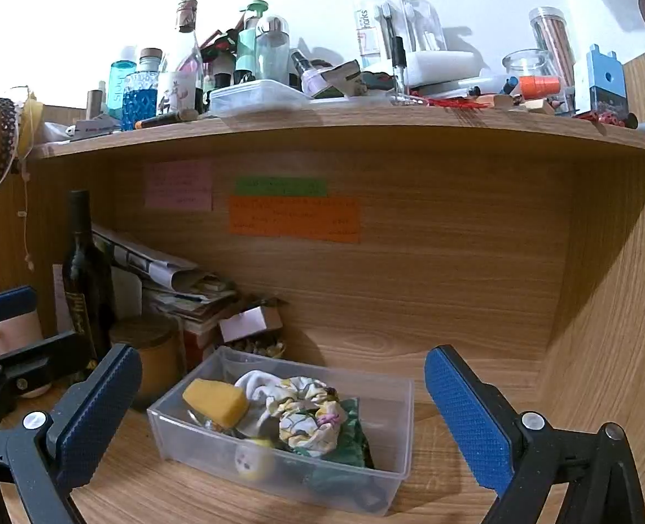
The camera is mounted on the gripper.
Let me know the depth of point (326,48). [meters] 0.432 meters
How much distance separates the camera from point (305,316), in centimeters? 52.3 centimeters
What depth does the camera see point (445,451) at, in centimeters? 34.7 centimeters
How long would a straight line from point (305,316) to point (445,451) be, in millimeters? 290 millimeters
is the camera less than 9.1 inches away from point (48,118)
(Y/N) N
